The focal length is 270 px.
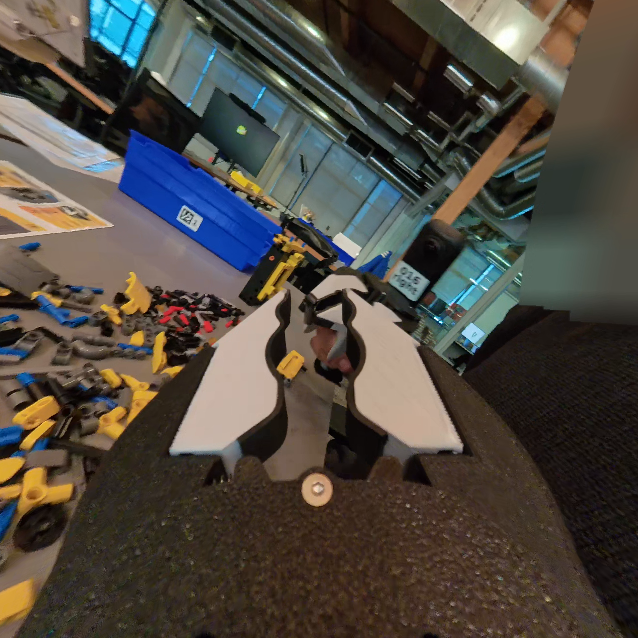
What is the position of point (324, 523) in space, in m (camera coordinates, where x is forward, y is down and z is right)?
(0.048, 0.036, 0.001)

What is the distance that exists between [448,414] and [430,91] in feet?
15.732

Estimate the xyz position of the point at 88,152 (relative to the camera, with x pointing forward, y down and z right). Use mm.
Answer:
(555, -345, -477)

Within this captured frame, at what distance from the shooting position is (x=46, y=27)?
0.290m

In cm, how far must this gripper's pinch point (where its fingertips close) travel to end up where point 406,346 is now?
7.0

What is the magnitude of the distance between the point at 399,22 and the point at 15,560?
454.9cm

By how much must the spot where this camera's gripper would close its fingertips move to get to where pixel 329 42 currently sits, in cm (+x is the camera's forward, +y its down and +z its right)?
(368.9, -396.1, 14.5)

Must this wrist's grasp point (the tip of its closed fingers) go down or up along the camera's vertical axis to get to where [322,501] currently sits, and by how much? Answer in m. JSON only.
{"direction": "down", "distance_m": 0.050}

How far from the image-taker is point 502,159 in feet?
8.223

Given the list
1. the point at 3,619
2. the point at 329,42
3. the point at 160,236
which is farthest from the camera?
the point at 329,42

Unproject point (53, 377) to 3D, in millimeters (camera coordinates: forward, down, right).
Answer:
(155, 34, -154)

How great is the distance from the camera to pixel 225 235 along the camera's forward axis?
0.516m

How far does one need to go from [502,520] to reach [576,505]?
6.67 inches

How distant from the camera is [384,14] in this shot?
301.4 centimetres

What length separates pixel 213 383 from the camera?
79 millimetres

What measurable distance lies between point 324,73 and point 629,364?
5.689m

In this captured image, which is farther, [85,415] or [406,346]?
[85,415]

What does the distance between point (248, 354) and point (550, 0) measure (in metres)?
3.836

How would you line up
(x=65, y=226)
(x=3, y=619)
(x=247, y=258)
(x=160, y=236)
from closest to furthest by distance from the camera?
(x=3, y=619) < (x=65, y=226) < (x=160, y=236) < (x=247, y=258)

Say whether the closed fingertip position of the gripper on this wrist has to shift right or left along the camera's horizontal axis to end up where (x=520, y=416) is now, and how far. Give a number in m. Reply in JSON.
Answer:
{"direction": "right", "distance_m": 0.160}

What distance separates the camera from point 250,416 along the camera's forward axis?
0.230ft

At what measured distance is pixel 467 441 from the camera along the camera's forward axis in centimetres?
6.5

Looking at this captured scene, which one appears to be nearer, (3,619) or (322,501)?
(322,501)

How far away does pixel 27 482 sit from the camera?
0.375ft

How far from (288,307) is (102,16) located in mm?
8445

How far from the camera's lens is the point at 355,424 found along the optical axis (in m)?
0.073

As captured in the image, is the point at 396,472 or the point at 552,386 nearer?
the point at 396,472
